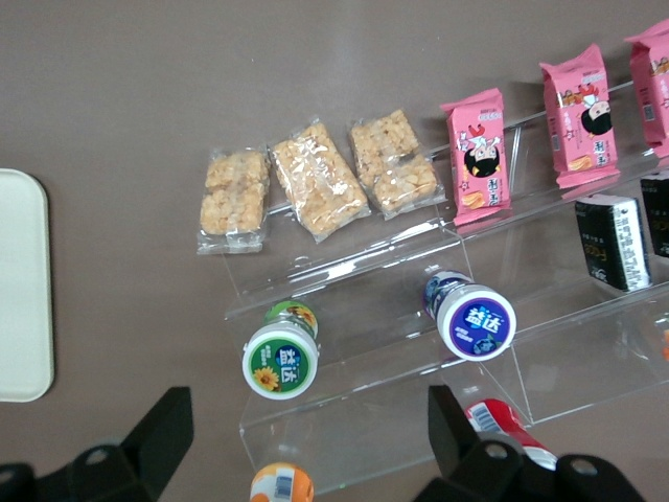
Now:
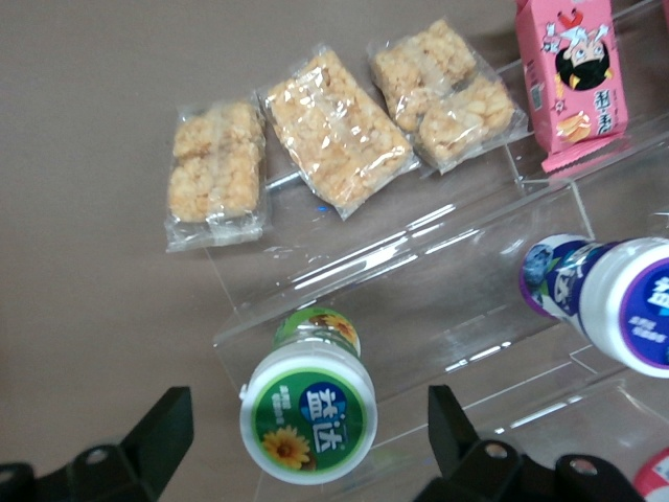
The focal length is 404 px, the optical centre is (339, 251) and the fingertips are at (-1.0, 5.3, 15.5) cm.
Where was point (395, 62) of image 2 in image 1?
[364, 137]
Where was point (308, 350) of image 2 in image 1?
[283, 328]
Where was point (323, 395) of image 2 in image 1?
[288, 352]
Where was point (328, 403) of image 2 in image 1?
[291, 356]
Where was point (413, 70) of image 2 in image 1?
[375, 145]
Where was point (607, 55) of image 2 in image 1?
[498, 156]
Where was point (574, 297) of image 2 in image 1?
[436, 312]
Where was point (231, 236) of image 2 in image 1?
[241, 247]
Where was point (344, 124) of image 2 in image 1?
[324, 178]
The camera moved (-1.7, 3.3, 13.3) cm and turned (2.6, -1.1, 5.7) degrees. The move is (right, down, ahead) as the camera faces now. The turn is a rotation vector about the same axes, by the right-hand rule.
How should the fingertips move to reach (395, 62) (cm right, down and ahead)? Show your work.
Same point in image 1: (364, 137)
Lens distortion: small
With the camera's turn undone = (364, 137) rotated by (-2.6, 1.1, -5.7) degrees = (361, 154)
Parallax in y = 154 - 62 = 92 px
Pixels from centre = 154 - 251 = -97 px
Depth = (focal length · move down - pixels from centre · move ahead) / parallax = (404 · 3.3 - (-97) · 13.3) / 92 = (1333.2 - (-1290.1)) / 92 = 2623.3 / 92 = 28.5 cm
Right of the camera ≈ 4.0 cm
Down from the camera ≈ -13.5 cm
From the fingertips = (right, down, depth) - fingertips = (4.0, -13.5, 28.5) - (-1.0, 5.3, 15.5) = (5.0, -18.8, 13.0) cm
Between the fingers? no
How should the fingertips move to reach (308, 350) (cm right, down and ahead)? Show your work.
Same point in image 1: (283, 328)
Lens distortion: small
With the camera's turn undone = (283, 328) rotated by (-2.6, 1.1, -5.7) degrees = (299, 352)
Parallax in x = 299 - 308 = -9 px, too small to triangulate
Estimated depth ≈ 16.0 cm
Right of the camera = (x - centre x) · depth / focal length = (308 - 339) · 16.0 / 404 = -1.2 cm
Down from the camera = (y - centre y) · depth / focal length = (350 - 251) · 16.0 / 404 = 3.9 cm
From the fingertips = (right, down, depth) - fingertips = (-1.2, 3.9, 16.0) - (-1.0, 5.3, 15.5) = (-0.2, -1.4, 0.5) cm
Between the fingers? maybe
